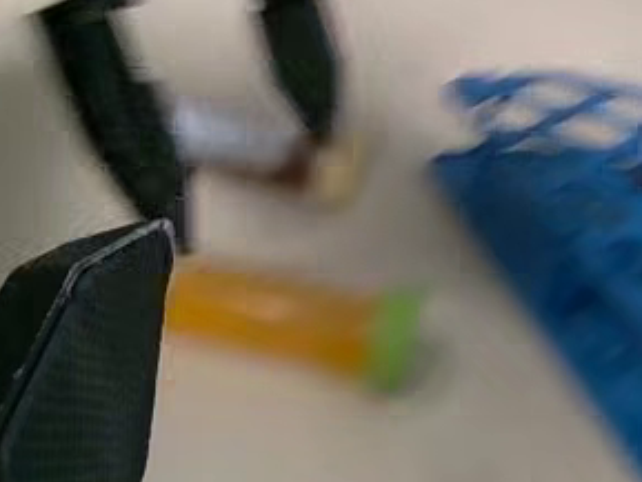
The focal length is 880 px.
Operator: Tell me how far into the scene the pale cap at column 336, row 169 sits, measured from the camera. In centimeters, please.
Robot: 37.7
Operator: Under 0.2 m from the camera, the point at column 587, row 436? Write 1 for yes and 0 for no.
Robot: 0
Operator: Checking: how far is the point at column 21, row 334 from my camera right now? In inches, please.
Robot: 2.9
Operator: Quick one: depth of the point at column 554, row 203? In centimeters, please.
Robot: 31.1
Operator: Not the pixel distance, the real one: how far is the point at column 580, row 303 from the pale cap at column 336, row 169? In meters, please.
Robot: 0.127
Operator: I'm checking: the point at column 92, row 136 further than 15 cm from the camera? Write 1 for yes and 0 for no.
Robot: 1
